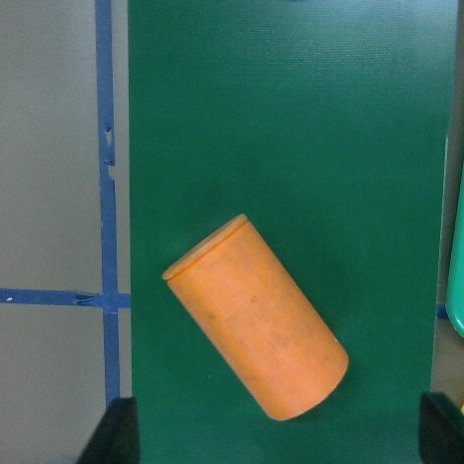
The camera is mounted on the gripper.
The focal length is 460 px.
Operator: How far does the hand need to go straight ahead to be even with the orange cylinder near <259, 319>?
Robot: 3.0cm from the fingertips.
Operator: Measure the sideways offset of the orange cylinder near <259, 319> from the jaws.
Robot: It comes to 0.4cm left.
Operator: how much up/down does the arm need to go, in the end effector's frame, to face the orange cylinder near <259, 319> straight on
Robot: That's 2.2cm up, gripper frame.
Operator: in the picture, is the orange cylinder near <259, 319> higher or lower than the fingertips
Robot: The orange cylinder near <259, 319> is higher in the picture.
